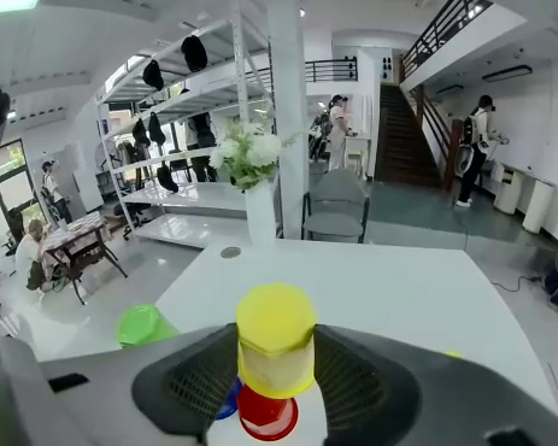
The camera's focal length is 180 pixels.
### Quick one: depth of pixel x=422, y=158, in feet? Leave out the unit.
9.8

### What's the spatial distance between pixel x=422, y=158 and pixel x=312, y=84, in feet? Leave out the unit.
13.0

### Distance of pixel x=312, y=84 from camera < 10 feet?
no

